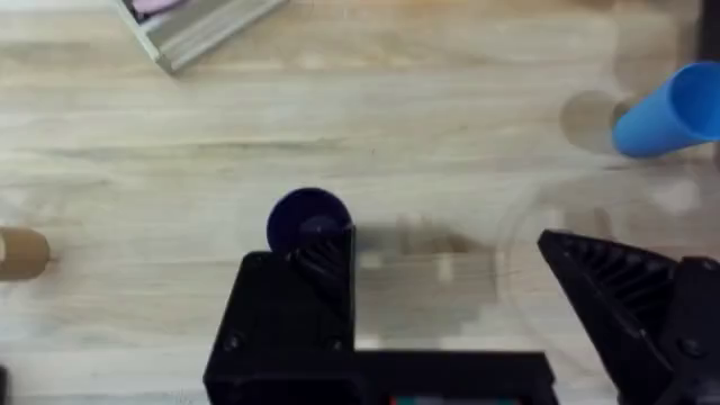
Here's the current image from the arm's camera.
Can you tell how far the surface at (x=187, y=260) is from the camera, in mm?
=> 460mm
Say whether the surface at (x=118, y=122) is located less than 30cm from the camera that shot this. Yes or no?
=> no
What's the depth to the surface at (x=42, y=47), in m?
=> 0.503m
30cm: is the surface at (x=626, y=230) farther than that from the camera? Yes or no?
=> yes
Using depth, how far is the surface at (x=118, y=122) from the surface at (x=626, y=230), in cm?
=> 59.9cm
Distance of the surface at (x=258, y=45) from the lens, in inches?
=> 19.6in
